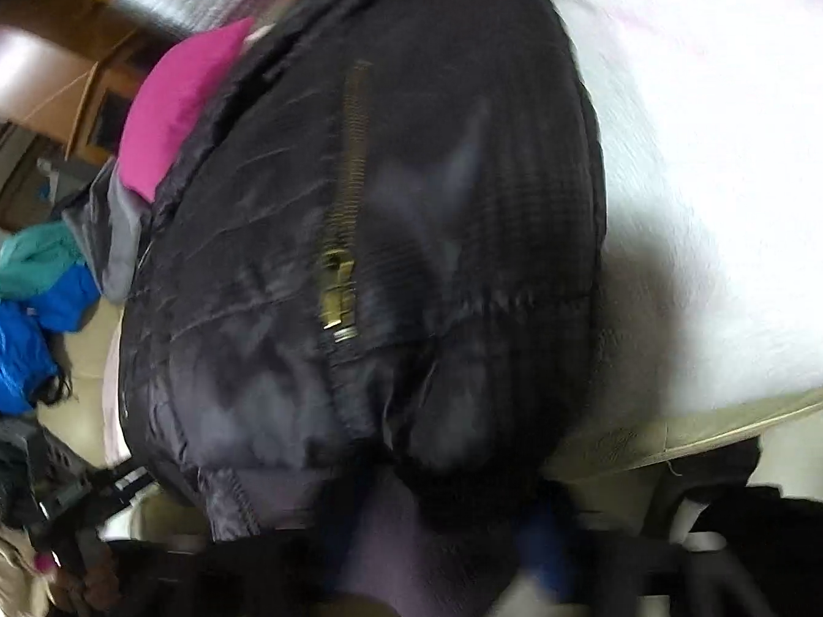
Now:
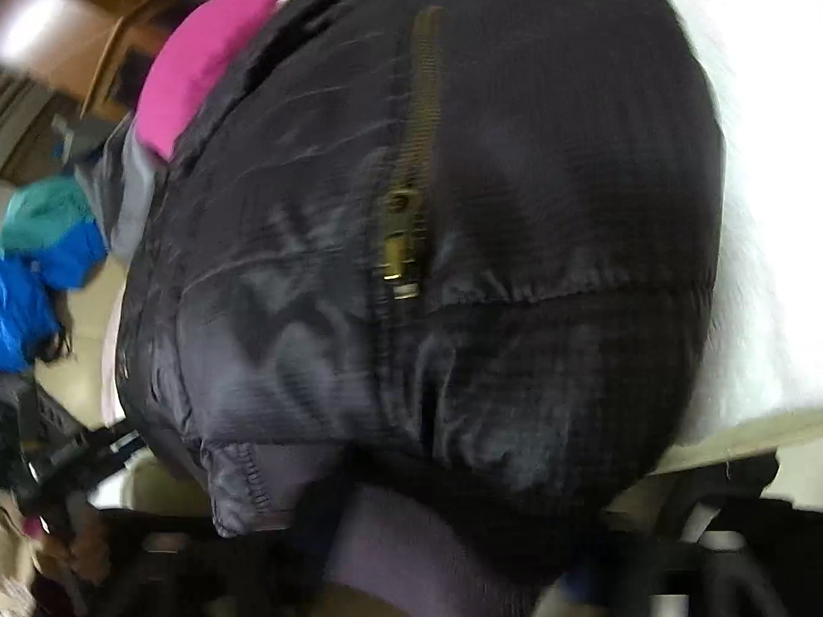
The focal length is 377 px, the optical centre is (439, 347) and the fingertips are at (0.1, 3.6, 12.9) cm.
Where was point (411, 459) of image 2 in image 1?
[370, 475]
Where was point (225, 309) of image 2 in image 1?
[207, 355]
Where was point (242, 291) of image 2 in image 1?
[219, 339]
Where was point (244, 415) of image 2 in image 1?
[228, 444]
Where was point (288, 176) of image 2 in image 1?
[249, 236]
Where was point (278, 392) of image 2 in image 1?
[254, 424]
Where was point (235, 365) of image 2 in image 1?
[218, 402]
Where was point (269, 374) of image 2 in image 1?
[245, 409]
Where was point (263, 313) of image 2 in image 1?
[237, 357]
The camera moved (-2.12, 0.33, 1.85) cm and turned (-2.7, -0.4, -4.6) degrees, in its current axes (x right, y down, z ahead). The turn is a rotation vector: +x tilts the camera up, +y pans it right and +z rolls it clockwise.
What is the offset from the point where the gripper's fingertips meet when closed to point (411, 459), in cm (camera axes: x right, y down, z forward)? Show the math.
In image 1: (370, 475)
Lens distortion: too large to triangulate
Depth by eye ~ 10.1 cm
Right of the camera = (x - centre x) * depth / focal length = (411 - 439) * 10.1 / 377 = -0.8 cm
Down from the camera = (y - centre y) * depth / focal length = (459 - 347) * 10.1 / 377 = 3.0 cm
Offset = (right, down, depth) - fingertips = (-0.8, 3.0, 10.1) - (0.1, 3.6, 12.9) = (-0.9, -0.6, -2.8) cm
Between the fingers? maybe
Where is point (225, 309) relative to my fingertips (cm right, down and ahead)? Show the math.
In image 1: (207, 355)
Lens distortion: too large to triangulate
Depth by eye ~ 13.6 cm
Right of the camera ~ -8.8 cm
Down from the camera ~ -1.6 cm
Offset = (right, down, depth) - fingertips = (-8.8, -1.6, 13.6) - (0.1, 3.6, 12.9) = (-8.9, -5.2, 0.7) cm
Between the fingers? no
